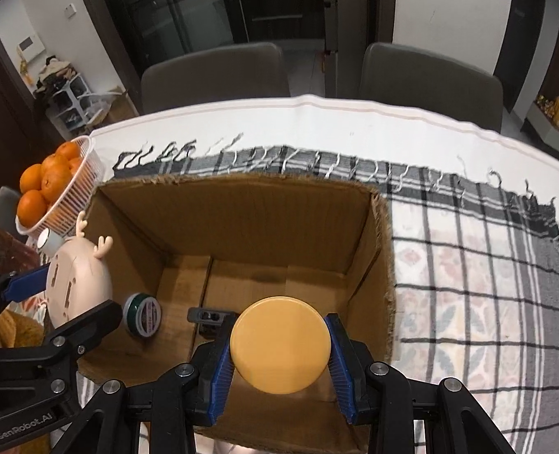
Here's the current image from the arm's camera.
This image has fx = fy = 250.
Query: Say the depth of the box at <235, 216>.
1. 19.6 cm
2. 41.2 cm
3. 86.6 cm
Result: 1
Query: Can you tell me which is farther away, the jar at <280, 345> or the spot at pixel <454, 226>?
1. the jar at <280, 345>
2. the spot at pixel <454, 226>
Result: 2
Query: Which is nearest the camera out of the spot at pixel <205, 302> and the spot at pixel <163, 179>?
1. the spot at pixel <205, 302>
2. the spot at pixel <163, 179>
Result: 2
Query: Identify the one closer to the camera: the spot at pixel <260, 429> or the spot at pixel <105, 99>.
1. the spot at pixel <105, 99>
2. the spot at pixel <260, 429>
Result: 2
